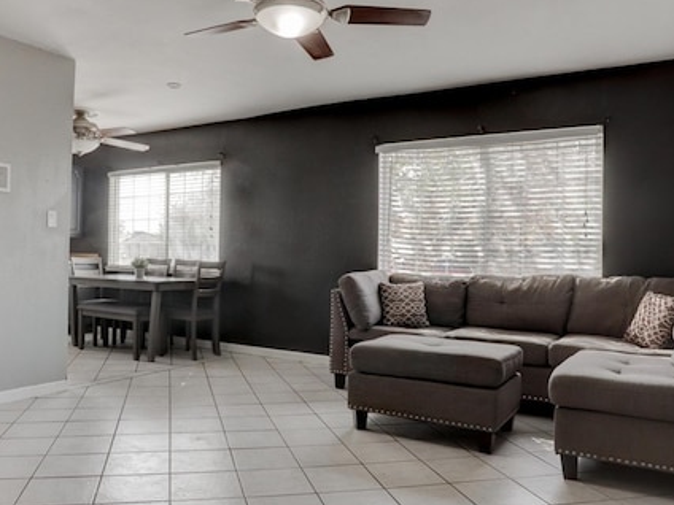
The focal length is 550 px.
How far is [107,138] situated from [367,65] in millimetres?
2790

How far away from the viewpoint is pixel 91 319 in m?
6.31

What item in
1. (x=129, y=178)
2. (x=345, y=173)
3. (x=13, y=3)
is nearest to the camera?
(x=13, y=3)

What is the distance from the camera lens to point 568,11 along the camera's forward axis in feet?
11.2

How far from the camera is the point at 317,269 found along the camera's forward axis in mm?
5382

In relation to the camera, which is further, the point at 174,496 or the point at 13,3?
the point at 13,3

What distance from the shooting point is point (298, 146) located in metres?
5.54

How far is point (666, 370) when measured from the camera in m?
2.74

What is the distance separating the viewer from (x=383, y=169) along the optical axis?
202 inches

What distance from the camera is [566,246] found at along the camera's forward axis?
4477 mm

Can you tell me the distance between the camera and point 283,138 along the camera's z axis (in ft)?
18.4

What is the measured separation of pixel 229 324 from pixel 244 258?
748 millimetres

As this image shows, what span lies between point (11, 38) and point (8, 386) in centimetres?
238

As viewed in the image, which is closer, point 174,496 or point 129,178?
point 174,496

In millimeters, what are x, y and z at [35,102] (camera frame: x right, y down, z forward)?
(-2153, -1074, 3734)

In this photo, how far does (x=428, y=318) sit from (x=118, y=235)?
13.9 feet

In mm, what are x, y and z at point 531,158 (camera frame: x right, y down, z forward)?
(1537, -749, 4602)

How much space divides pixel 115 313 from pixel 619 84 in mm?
4709

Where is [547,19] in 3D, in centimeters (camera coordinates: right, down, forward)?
(125, -140, 351)

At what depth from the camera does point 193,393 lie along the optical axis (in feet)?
12.9

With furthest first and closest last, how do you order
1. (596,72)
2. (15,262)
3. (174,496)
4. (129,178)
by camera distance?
(129,178)
(596,72)
(15,262)
(174,496)

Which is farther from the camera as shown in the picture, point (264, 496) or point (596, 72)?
point (596, 72)

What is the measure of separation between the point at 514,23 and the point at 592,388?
2230 millimetres
